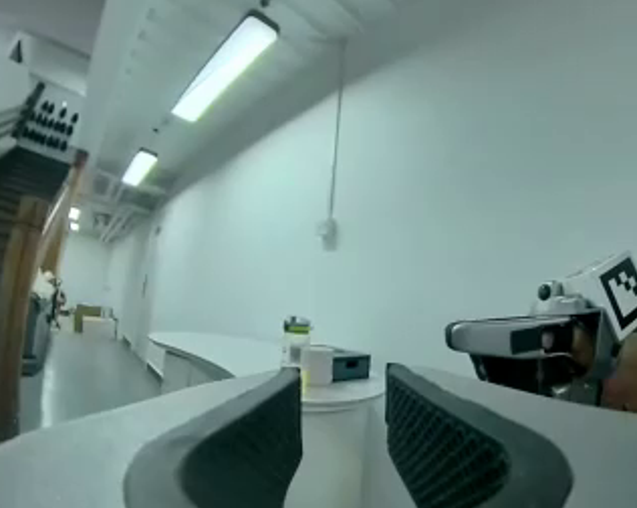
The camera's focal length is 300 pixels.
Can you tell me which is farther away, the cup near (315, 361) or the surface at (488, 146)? surface at (488, 146)
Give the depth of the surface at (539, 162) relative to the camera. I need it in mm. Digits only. 808
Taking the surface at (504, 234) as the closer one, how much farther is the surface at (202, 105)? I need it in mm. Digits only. 1064
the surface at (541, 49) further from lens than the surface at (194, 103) nope
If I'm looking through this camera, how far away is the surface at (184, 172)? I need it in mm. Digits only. 3621
